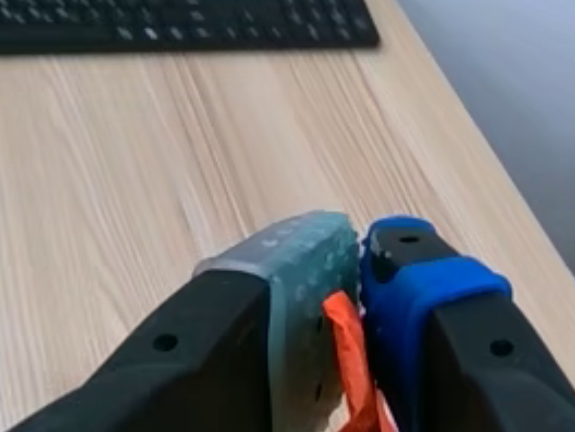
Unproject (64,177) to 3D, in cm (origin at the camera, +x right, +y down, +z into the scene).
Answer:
(-14.1, -2.4, 58.3)

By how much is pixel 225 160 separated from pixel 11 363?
20.2 cm

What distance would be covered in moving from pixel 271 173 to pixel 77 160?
12.7cm

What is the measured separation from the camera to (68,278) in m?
0.533

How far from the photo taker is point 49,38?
25.57 inches

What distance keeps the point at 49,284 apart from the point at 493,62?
508 mm

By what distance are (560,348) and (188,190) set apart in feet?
0.892

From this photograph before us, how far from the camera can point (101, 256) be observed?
0.546 m

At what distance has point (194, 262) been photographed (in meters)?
0.554

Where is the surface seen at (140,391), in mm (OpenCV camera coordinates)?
(-13, 16, 82)

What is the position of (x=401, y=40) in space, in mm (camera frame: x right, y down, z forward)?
(101, -154, 748)

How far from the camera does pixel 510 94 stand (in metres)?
0.861

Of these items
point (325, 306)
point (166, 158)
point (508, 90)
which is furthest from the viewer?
point (508, 90)

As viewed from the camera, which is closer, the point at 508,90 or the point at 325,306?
the point at 325,306

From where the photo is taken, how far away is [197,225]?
574 millimetres

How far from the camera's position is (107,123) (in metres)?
0.621

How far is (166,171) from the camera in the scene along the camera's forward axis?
0.600 meters

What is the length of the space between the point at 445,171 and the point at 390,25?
178 millimetres

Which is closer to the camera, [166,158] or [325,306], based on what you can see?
[325,306]

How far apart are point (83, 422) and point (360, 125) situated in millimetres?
599

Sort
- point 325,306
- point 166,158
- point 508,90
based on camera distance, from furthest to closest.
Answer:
point 508,90 > point 166,158 > point 325,306

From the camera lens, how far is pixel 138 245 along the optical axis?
0.556 m
